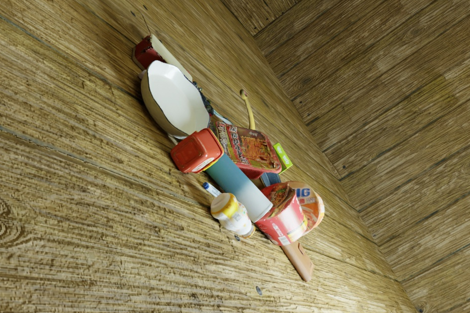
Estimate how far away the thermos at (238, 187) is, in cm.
108.1
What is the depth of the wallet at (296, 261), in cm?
127.4
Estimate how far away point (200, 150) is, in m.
0.946
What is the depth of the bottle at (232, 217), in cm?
98.7
